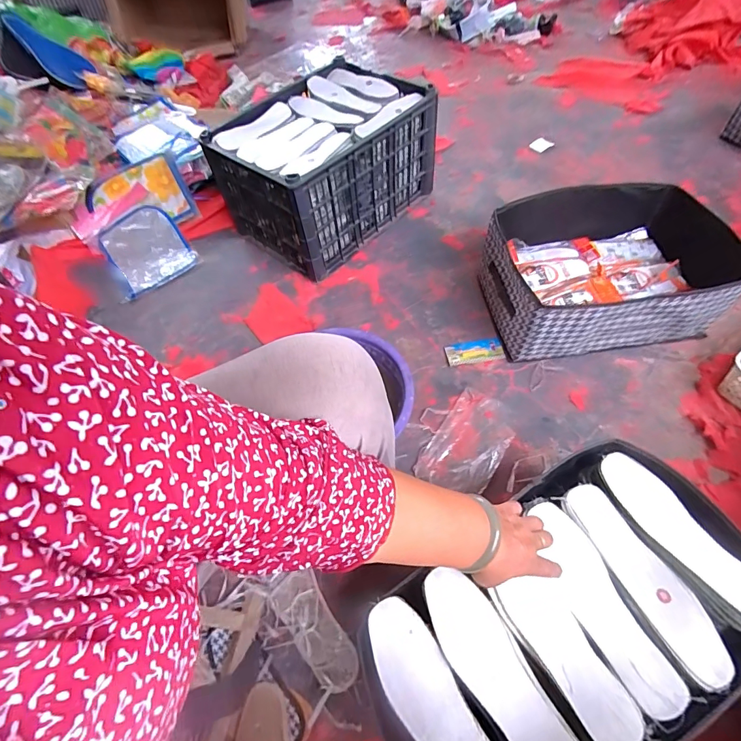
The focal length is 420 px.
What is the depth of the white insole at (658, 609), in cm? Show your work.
Endpoints: (580, 485), (728, 687)
Actual size ≈ 30.6 cm
Apparent size = √((728 - 580)² + (687 - 485)²) = 250 px
Depth = focal length · actual size / apparent size = 420 · 30.6 / 250 = 51.4 cm
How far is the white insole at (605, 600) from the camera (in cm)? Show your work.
Endpoints: (536, 507), (675, 719)
Actual size ≈ 30.6 cm
Apparent size = √((675 - 536)² + (719 - 507)²) = 254 px
Depth = focal length · actual size / apparent size = 420 · 30.6 / 254 = 50.6 cm
